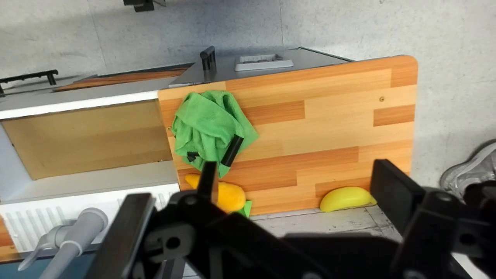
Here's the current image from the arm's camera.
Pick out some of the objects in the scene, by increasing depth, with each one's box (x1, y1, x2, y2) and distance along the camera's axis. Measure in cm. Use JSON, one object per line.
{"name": "green cloth", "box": [171, 91, 258, 177], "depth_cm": 40.4}
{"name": "gray toy faucet", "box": [18, 208, 108, 279], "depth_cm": 46.1}
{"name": "yellow toy banana", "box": [185, 174, 246, 212], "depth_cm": 46.5}
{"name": "yellow toy banana", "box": [320, 186, 377, 212], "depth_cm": 47.5}

